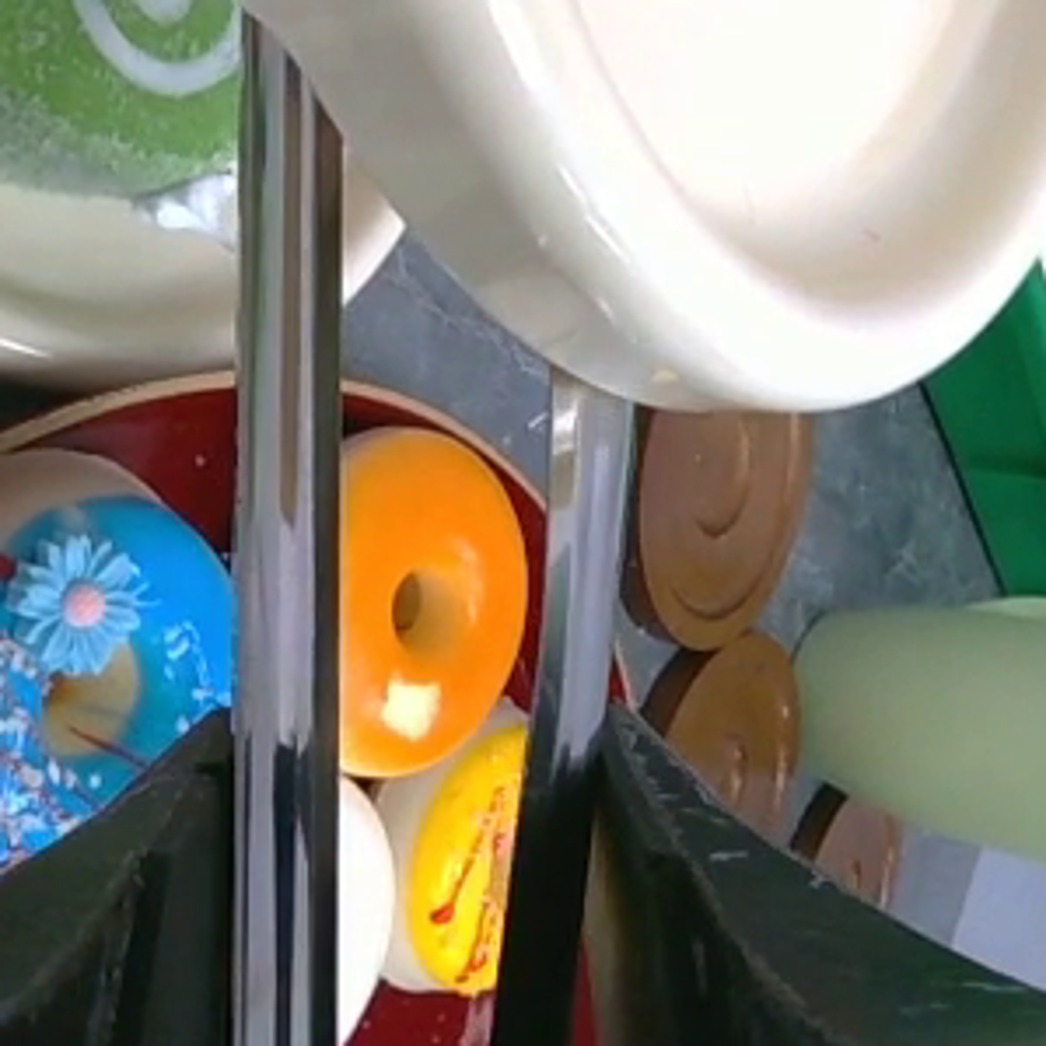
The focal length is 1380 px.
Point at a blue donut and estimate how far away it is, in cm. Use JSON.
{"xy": [106, 599], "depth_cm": 19.8}
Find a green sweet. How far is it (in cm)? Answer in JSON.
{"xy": [43, 68], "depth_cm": 17.9}
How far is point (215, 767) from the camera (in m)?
0.126
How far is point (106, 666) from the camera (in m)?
0.219
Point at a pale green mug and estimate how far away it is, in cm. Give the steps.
Position in the image: (977, 722)
Endpoints: (927, 826), (990, 604)
Apparent size = √((990 − 927)² + (826 − 604)²) = 231 px
True size ≈ 8.0 cm
Depth = focal length × true size / apparent size = 1380 × 8.0 / 231 = 47.8 cm
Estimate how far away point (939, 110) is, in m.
0.149
